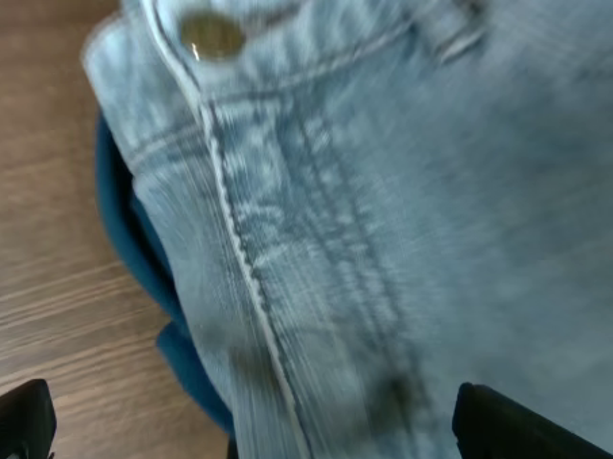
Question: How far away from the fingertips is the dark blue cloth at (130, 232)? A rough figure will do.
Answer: 8 cm

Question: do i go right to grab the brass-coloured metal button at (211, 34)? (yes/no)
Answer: no

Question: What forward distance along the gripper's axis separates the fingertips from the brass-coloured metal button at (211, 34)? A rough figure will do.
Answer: 6 cm

